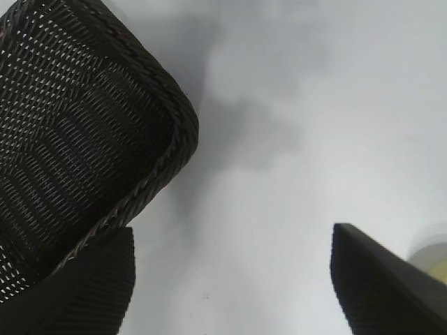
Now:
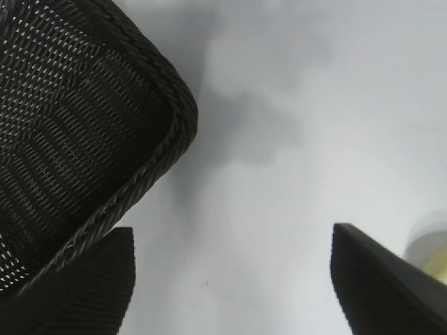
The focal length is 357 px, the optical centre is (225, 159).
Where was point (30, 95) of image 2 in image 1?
[33, 107]
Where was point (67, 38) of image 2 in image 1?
[70, 51]
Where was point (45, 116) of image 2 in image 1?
[47, 127]
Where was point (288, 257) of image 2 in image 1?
[289, 269]
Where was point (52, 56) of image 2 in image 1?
[55, 68]
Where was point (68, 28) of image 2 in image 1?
[71, 42]
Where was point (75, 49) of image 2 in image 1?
[78, 62]
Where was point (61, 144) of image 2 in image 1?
[62, 155]
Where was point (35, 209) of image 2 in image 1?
[37, 220]
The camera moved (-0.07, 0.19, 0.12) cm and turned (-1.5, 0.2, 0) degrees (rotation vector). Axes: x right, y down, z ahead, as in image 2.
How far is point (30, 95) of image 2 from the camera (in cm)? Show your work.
In image 1: (33, 107)
Lens distortion: small
Without the rotation = (33, 107) rotated by (1.5, -0.2, 0) degrees = (31, 97)
Shift in y = 97 − 95 = 2 px, too small to triangulate
Estimated depth ≈ 35.2 cm
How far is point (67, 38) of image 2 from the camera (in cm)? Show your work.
In image 1: (70, 51)
Lens distortion: small
Without the rotation = (70, 51) rotated by (1.5, -0.2, 0) degrees = (67, 41)
Shift in y = 41 − 38 = 3 px, too small to triangulate
Estimated depth ≈ 34.5 cm
